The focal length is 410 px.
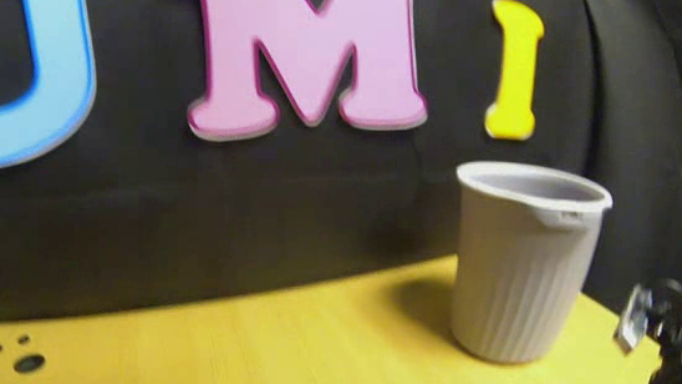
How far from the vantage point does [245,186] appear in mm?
519

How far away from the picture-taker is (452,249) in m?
0.773

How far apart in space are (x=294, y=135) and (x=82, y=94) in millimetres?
273

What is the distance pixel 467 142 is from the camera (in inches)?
26.02

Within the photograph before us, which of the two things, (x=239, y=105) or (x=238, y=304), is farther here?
(x=238, y=304)

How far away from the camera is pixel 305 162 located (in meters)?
0.554

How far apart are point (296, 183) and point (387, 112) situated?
17.5 cm

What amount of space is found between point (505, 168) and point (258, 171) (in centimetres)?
39.5

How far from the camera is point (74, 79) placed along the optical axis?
0.341 m

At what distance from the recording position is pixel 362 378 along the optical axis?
48.7 cm

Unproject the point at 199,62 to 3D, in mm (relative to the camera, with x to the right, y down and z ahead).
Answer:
(-149, -174, 421)

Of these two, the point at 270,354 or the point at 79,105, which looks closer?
the point at 79,105

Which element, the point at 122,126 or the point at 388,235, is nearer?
the point at 122,126

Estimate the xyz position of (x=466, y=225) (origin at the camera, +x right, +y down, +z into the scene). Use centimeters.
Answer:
(17.9, 4.4, 54.2)

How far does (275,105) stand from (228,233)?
0.214 m

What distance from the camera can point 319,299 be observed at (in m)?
0.683

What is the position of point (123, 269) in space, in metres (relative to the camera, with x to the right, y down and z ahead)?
(-0.304, 0.124, 0.490)

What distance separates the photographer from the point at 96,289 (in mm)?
483

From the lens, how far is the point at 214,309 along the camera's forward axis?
0.624m

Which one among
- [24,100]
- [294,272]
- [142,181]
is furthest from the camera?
[294,272]

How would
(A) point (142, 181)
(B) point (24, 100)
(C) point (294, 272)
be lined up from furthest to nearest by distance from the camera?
(C) point (294, 272) > (A) point (142, 181) > (B) point (24, 100)

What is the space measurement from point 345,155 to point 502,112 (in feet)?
1.079

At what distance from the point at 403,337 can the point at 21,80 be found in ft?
2.133
